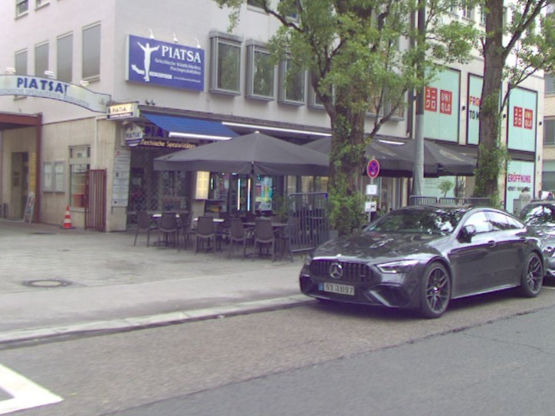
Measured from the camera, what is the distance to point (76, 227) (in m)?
19.9

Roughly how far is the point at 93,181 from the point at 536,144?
96.7 feet

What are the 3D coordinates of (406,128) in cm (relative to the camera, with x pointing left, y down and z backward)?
(-587, -355, -3020)

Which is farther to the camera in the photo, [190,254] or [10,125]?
[10,125]

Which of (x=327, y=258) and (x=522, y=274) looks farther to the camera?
(x=522, y=274)

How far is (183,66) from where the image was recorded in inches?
810

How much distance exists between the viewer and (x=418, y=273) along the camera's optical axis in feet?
27.0

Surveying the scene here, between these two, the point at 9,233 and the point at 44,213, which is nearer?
the point at 9,233

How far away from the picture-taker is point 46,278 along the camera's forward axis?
1003cm

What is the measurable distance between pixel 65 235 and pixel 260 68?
10.2 m

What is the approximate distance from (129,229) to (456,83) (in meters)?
20.4

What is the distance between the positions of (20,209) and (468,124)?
22582 millimetres

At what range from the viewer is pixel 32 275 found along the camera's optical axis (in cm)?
1028

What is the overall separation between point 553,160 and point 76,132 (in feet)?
130

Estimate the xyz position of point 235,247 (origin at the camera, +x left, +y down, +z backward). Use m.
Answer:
(1.06, 0.96, -15.90)

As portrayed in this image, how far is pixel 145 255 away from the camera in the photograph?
13.8 meters

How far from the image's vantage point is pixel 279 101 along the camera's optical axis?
948 inches

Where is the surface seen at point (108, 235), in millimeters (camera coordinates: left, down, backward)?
(4881, 757, -18005)

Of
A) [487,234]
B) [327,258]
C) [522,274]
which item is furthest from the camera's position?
[522,274]

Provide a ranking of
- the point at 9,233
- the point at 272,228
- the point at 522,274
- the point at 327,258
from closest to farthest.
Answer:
the point at 327,258
the point at 522,274
the point at 272,228
the point at 9,233

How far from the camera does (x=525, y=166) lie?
39052 millimetres

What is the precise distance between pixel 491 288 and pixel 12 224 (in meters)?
16.5

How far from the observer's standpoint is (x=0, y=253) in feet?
42.7
